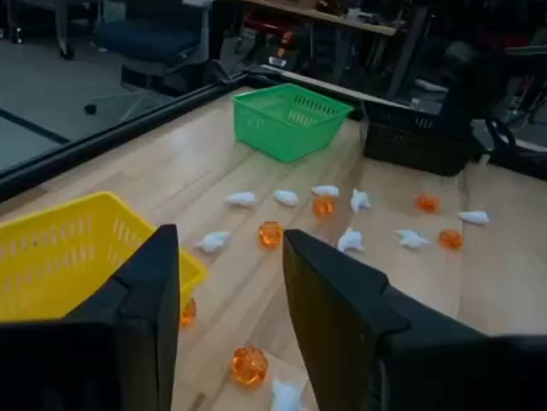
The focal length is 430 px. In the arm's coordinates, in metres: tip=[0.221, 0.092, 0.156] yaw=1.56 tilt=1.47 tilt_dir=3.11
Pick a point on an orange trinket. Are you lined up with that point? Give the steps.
Orange trinket: pixel (248, 367)
Spot straight below the gripper: below the image
Error right in the image: about 0.036 m
Error up in the image: about 0.094 m
Image right, in the arm's axes = (cos(yaw), sin(yaw)) = (cos(1.56), sin(1.56)) = (0.011, 1.000)
Image up, in the arm's axes = (-sin(yaw), cos(yaw)) = (-1.000, 0.011)
Move = error right * image right + error up * image up = 0.036 * (0.011, 1.000) + 0.094 * (-1.000, 0.011) = (-0.094, 0.037) m
Target = tip + move = (0.221, 0.092) + (-0.094, 0.037) = (0.127, 0.129) m
Length of the move = sqrt((-0.094)^2 + 0.037^2) = 0.101 m
Lined up (within 0.02 m)? 0.101 >= 0.02, so no
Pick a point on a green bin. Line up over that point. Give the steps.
Green bin: pixel (266, 121)
Spot straight below the gripper: below the image
Error right in the image: about 0.071 m
Error up in the image: about 0.414 m
Image right, in the arm's axes = (cos(yaw), sin(yaw)) = (cos(1.56), sin(1.56)) = (0.011, 1.000)
Image up, in the arm's axes = (-sin(yaw), cos(yaw)) = (-1.000, 0.011)
Move = error right * image right + error up * image up = 0.071 * (0.011, 1.000) + 0.414 * (-1.000, 0.011) = (-0.413, 0.076) m
Target = tip + move = (0.221, 0.092) + (-0.413, 0.076) = (-0.192, 0.168) m
Length of the move = sqrt((-0.413)^2 + 0.076^2) = 0.420 m
Lined up before moving (within 0.02 m)? 0.420 >= 0.02, so no
